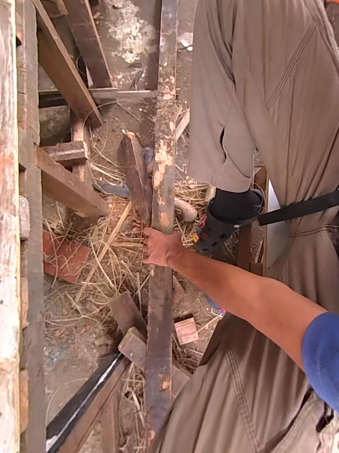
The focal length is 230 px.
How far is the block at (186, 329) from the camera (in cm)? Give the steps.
Opposite edges: (182, 320), (189, 343)
True size ≈ 6.9 cm
Size in the image = √((189 - 182)² + (343 - 320)²) = 24 px
Distance = focal length · true size / size in the image = 230 · 6.9 / 24 = 66.1 cm
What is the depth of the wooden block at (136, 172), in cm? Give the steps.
Opposite edges: (126, 131), (147, 226)
True size ≈ 31.6 cm
Size in the image = √((147 - 126)² + (226 - 131)²) = 97 px
Distance = focal length · true size / size in the image = 230 · 31.6 / 97 = 74.9 cm
